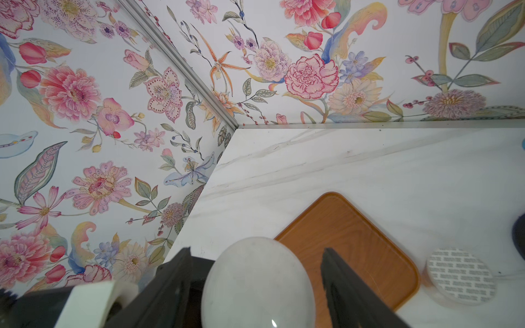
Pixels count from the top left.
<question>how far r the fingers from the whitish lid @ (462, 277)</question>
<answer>272 millimetres</answer>
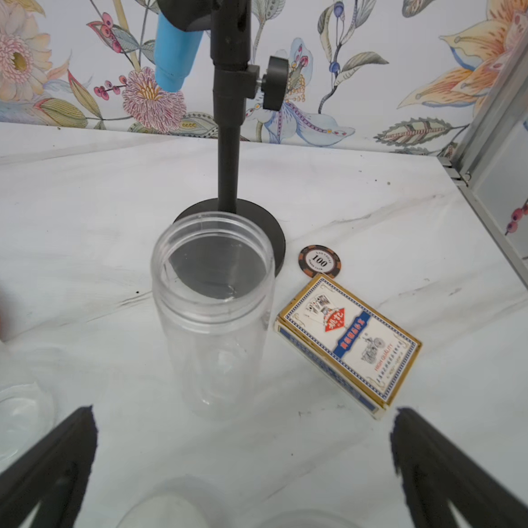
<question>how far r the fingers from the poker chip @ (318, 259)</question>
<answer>207 millimetres</answer>
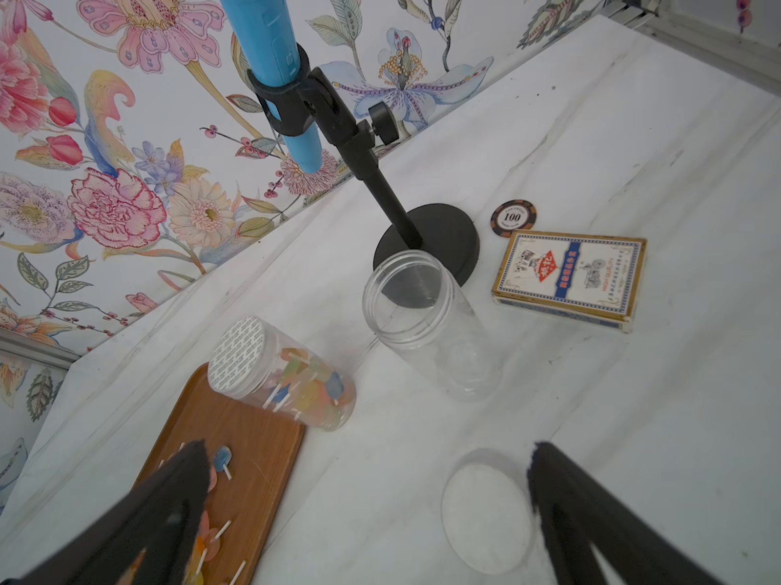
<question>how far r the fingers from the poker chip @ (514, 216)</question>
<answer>270 millimetres</answer>
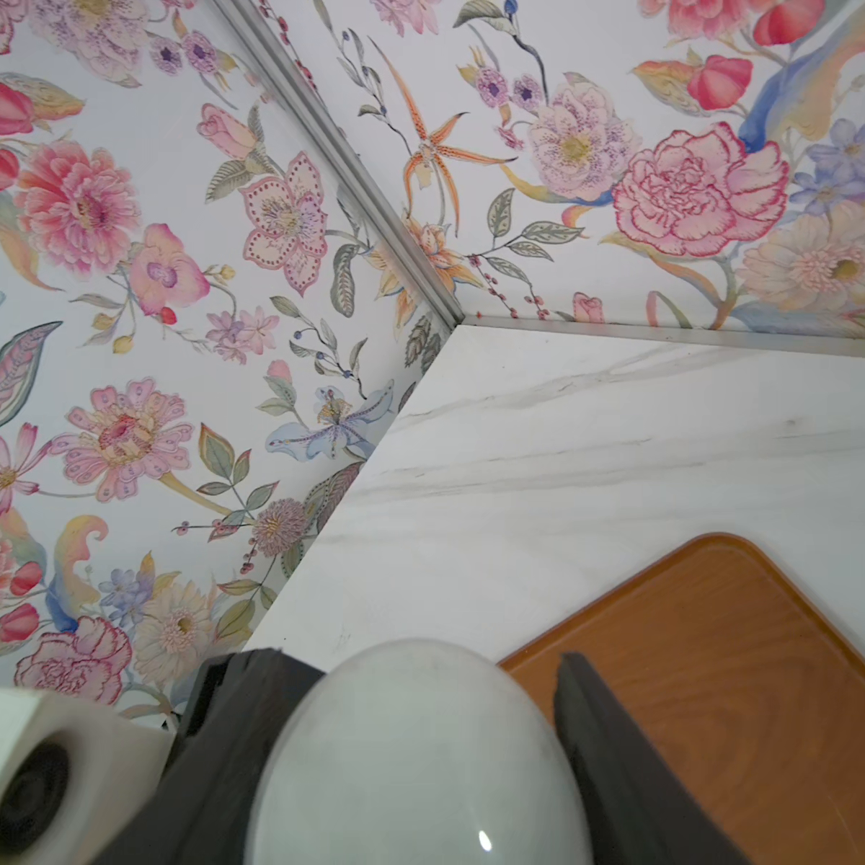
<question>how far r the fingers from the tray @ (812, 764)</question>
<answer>366 millimetres</answer>
